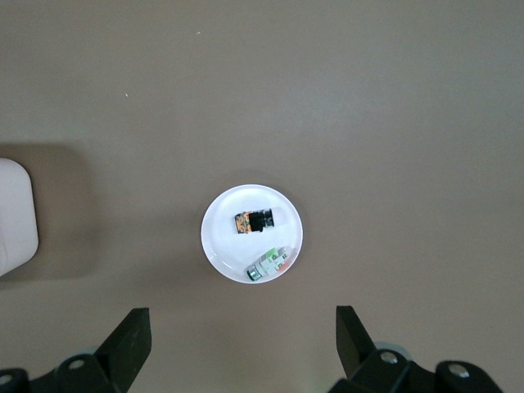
TCP to the white plate at (230, 250) along tool axis: 0.425 m
hand lateral shift for the white plate at (230, 250): left: 0.048 m
